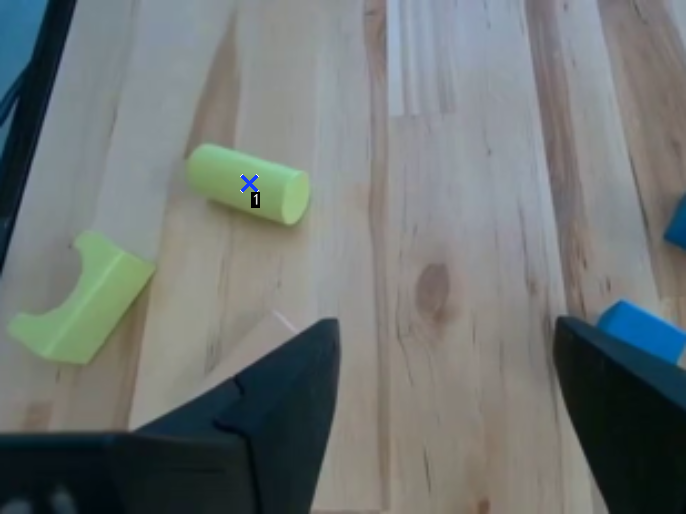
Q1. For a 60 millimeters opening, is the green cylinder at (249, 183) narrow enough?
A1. yes

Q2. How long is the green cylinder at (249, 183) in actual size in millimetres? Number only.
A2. 68

